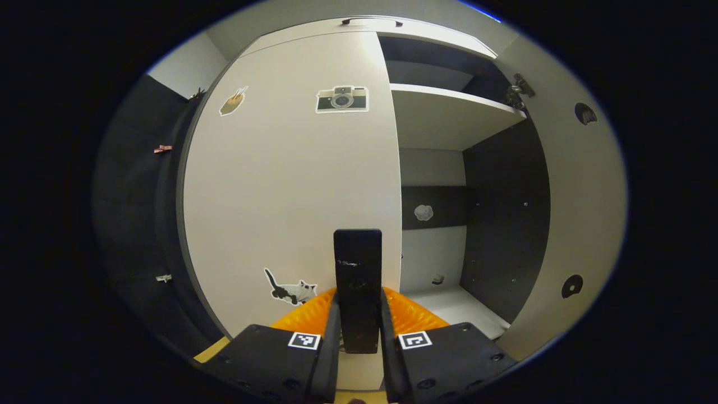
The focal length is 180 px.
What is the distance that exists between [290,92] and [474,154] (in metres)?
0.418

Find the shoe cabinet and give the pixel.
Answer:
[364,25]

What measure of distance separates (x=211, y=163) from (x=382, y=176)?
0.181m

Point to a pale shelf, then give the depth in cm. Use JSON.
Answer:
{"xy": [449, 112], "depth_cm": 21.1}

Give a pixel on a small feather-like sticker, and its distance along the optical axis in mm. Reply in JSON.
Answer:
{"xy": [233, 102], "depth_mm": 142}

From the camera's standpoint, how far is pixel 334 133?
0.141 meters

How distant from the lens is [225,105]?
14.2 centimetres

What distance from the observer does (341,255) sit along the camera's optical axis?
0.373 ft

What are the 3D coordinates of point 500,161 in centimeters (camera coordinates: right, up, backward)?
(28.5, 9.9, -26.3)

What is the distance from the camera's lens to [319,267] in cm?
14.2

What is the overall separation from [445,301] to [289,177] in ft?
1.609

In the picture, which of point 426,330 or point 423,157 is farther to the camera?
point 423,157

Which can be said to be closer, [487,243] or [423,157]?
[487,243]

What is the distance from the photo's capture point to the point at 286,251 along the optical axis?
0.143 m

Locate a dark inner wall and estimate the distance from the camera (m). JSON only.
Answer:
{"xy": [505, 224], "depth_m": 0.264}

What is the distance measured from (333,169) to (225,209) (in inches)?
4.59

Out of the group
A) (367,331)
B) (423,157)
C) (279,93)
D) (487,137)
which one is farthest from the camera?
(423,157)

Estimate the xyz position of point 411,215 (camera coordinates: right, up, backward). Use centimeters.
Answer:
(14.3, -2.8, -45.6)

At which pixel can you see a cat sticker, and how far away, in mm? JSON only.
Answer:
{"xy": [289, 290], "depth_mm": 144}

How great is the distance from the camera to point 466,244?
0.420m

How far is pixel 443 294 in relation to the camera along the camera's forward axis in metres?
0.411

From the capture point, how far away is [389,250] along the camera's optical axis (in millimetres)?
141
